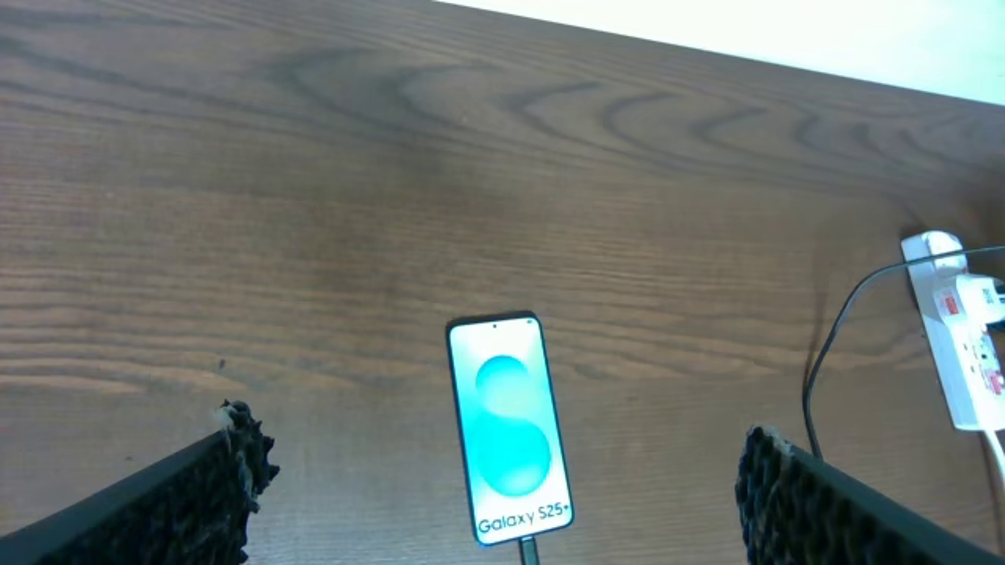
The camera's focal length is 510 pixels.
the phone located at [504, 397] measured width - 7.3 centimeters
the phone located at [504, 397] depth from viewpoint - 38.0 centimeters
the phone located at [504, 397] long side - 15.9 centimeters
